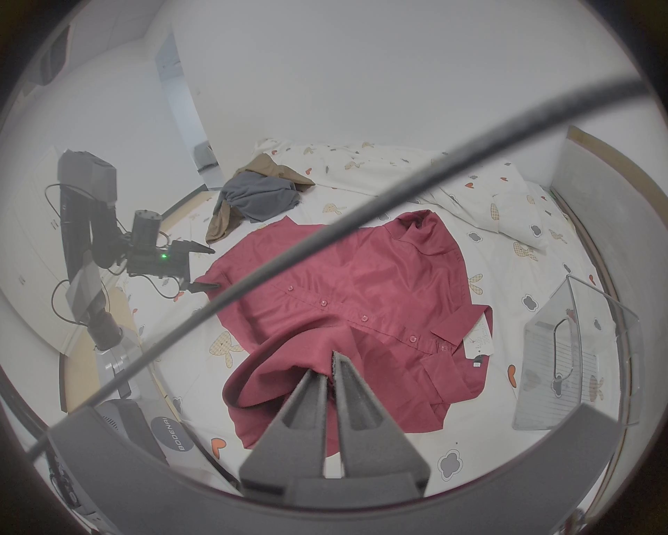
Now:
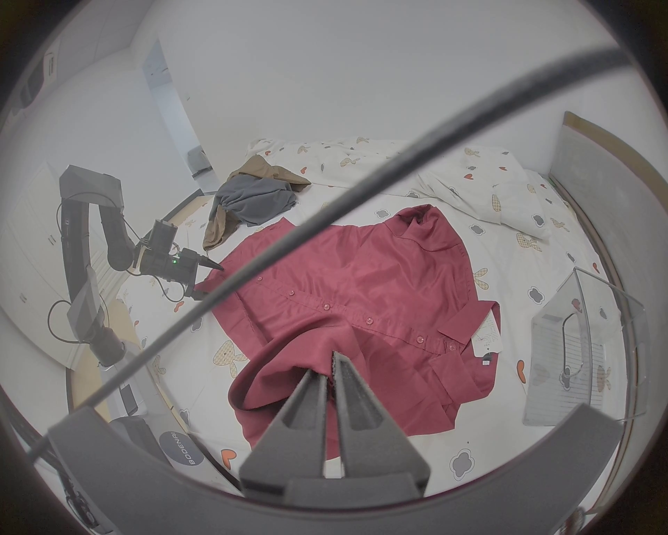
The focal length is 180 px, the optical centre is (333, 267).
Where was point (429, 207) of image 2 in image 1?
[428, 212]
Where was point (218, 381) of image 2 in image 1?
[213, 371]
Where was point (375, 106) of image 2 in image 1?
[382, 112]
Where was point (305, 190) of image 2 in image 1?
[309, 190]
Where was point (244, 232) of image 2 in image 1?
[247, 228]
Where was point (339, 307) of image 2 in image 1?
[336, 303]
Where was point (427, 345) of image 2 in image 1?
[419, 345]
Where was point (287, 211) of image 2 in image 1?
[290, 210]
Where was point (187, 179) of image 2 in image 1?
[192, 173]
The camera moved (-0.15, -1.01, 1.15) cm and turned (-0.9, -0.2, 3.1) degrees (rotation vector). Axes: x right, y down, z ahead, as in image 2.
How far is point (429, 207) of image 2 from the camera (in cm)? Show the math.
In image 1: (428, 212)
Lens distortion: too large to triangulate
Estimated depth ≈ 39.4 cm
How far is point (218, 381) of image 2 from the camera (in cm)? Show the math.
In image 1: (213, 371)
Lens distortion: too large to triangulate
Estimated depth ≈ 28.5 cm
